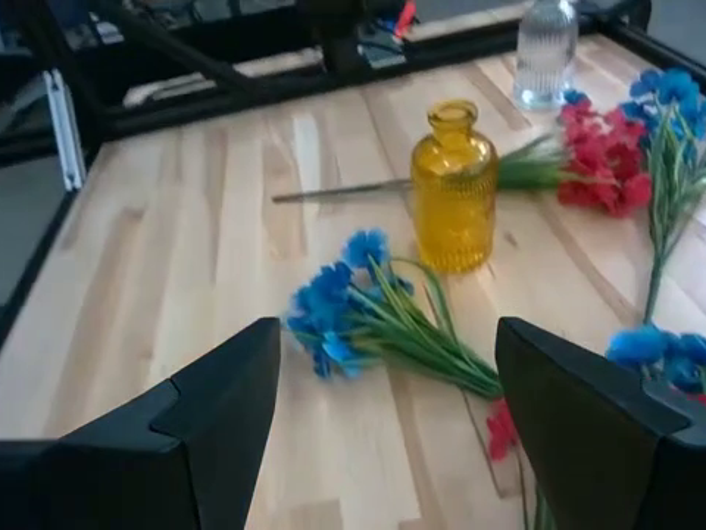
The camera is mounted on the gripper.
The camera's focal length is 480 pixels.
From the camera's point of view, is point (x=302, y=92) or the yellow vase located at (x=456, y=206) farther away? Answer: point (x=302, y=92)
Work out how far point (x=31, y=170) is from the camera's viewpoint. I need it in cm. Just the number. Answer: 65.2
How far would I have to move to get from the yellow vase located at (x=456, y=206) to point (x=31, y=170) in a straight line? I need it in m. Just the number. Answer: 0.609
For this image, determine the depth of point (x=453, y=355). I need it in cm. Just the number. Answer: 31.3
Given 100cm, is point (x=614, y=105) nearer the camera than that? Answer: yep
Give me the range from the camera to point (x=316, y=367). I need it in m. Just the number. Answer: 0.336
